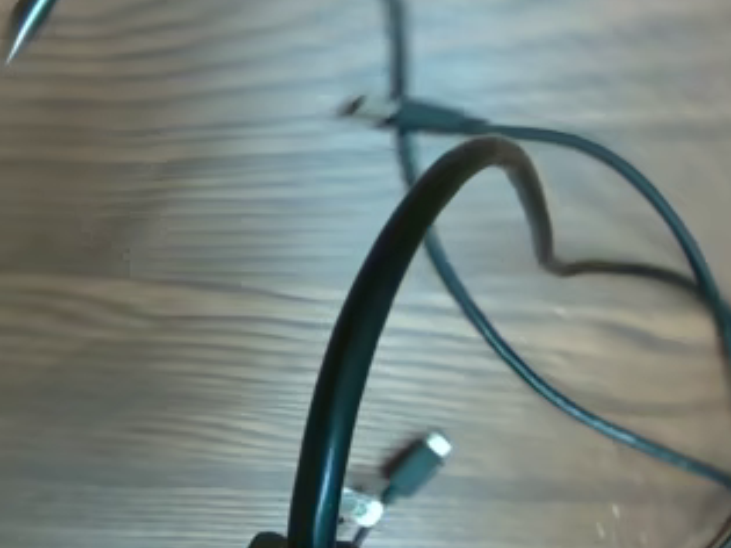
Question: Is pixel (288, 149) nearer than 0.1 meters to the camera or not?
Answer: No

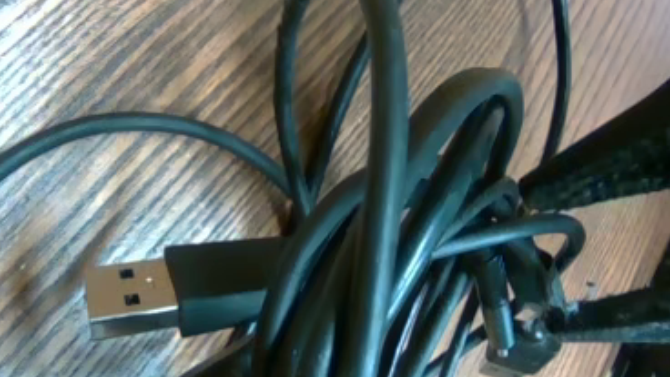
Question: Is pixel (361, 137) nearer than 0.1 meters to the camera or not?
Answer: No

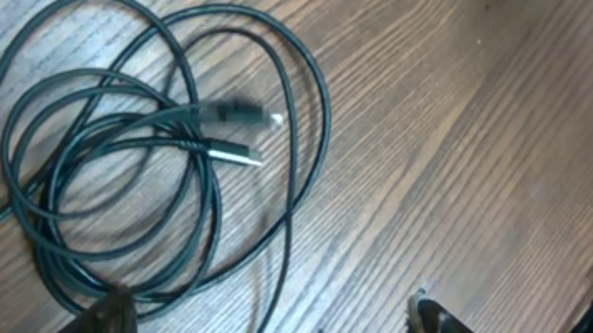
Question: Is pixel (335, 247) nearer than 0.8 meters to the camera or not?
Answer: Yes

